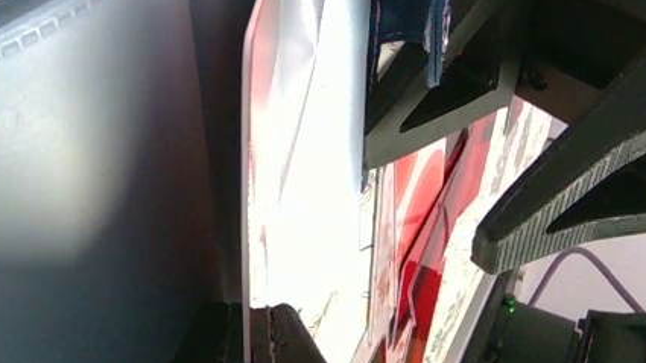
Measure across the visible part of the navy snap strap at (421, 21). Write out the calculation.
Actual span ≈ 1.6 cm
Edges: (380, 20), (449, 22)
Span in the image = √((449 − 380)² + (22 − 20)²) = 69 px
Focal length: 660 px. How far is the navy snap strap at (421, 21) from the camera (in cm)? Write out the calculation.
Depth = focal length × actual span ÷ span in the image = 660 × 1.6 ÷ 69 = 15.3 cm
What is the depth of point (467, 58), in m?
0.196
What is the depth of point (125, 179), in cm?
9.0
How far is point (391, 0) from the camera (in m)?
0.149
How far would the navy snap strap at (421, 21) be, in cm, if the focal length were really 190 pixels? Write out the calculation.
Depth = focal length × actual span ÷ span in the image = 190 × 1.6 ÷ 69 = 4.4 cm
